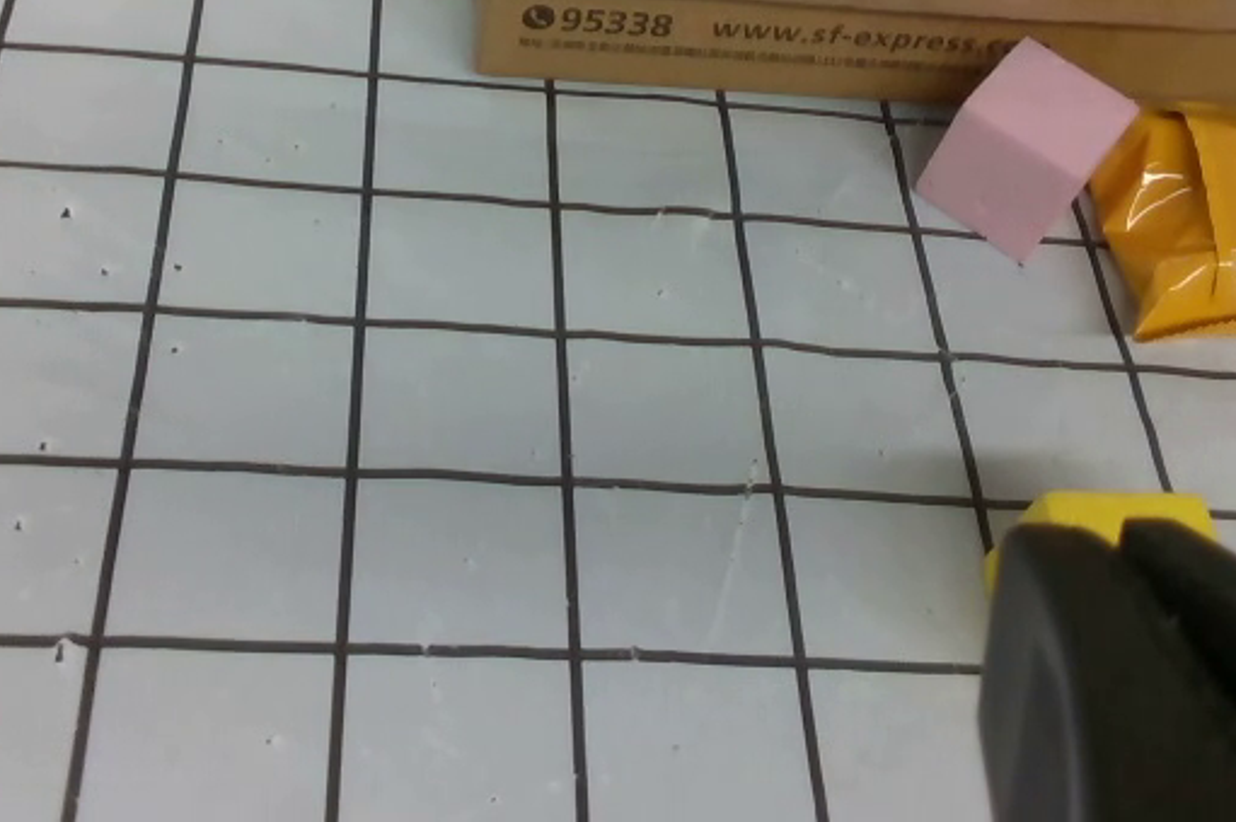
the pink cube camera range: 36.6 centimeters.
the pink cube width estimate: 3.5 centimeters.
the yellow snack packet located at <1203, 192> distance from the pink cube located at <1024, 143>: 4.7 centimeters.
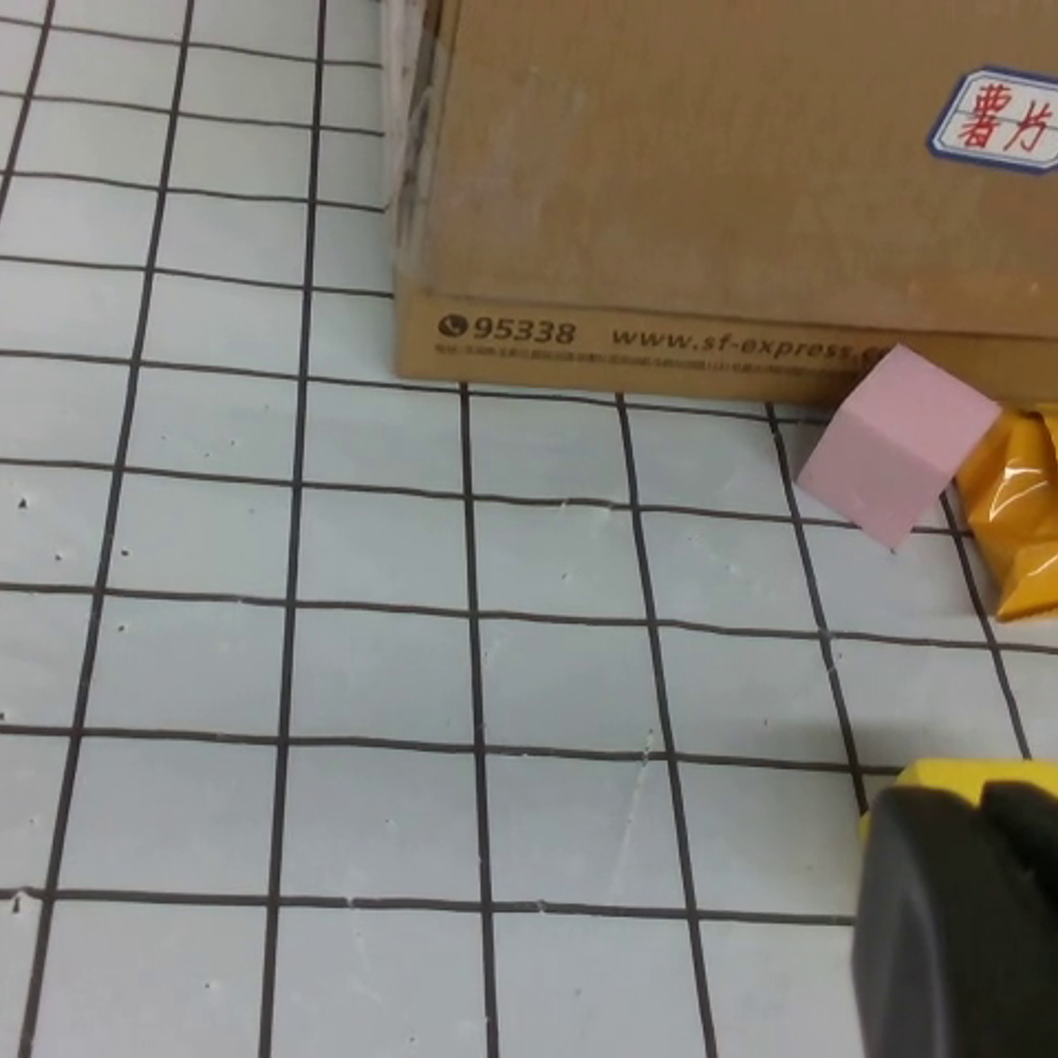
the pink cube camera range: 36.6 centimeters.
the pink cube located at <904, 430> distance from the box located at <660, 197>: 9.5 centimeters.
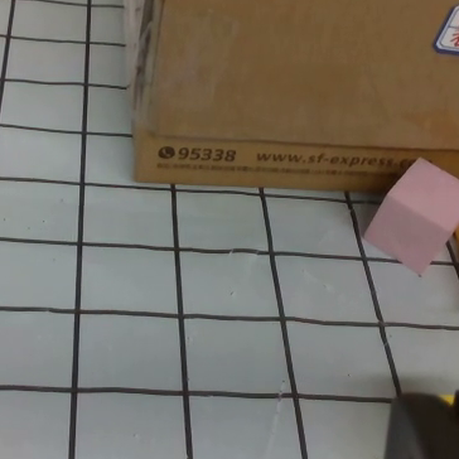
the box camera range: 33.9 centimeters.
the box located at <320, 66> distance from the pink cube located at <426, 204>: 8.8 centimeters.
